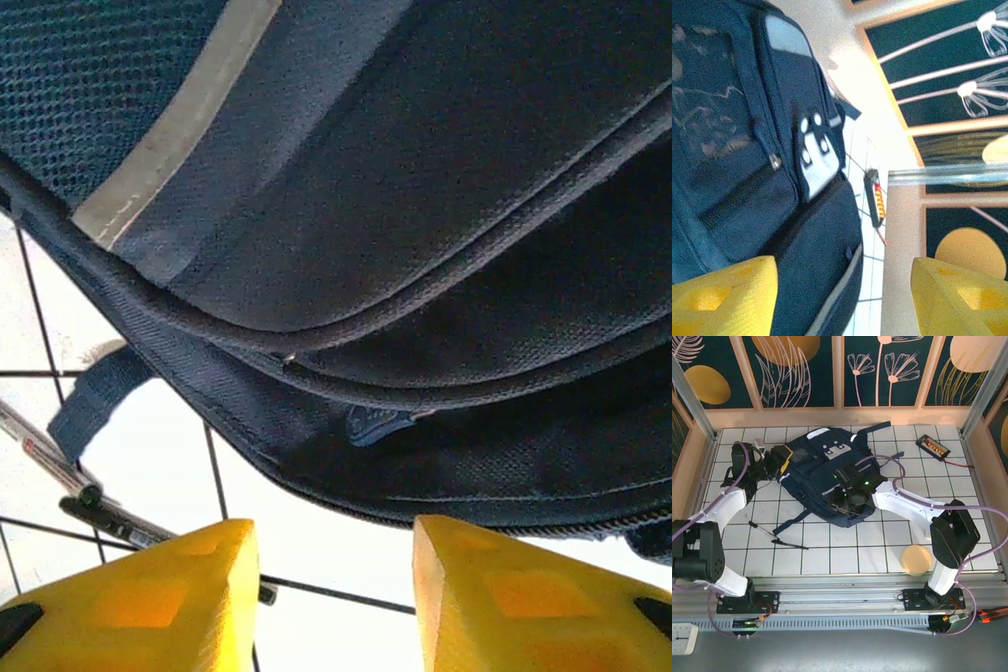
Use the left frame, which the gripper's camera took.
(1) Along the gripper's pointing direction, would the loose backpack strap seen at 98,406 lie beyond a 5 inches advance? (Y/N)
Solution: Y
(2) Guess how far the thin black pen seen at 14,428 is from the lens. Round it.
Solution: 12 inches
(3) Which way, and how far, should the hand shift sideways to be centered on the loose backpack strap seen at 98,406? Round it.
Solution: left 5 inches
(4) Say whether the thin black pen seen at 14,428 is left of the gripper. (Y/N)
Solution: Y
